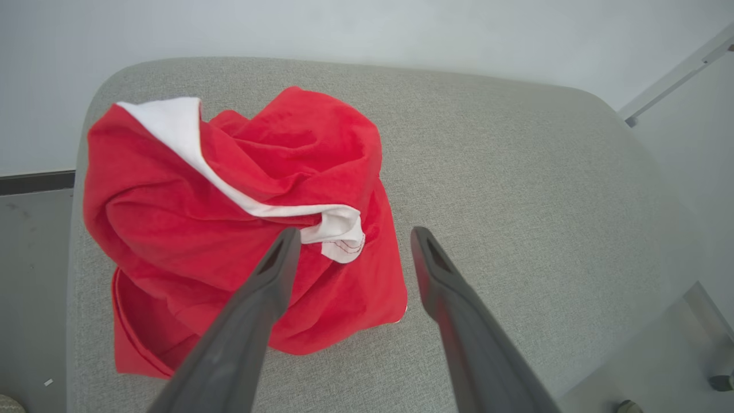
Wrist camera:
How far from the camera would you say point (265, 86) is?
Roughly 0.282 m.
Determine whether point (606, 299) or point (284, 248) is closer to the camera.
Looks like point (284, 248).
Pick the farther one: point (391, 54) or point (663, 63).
Looks like point (663, 63).
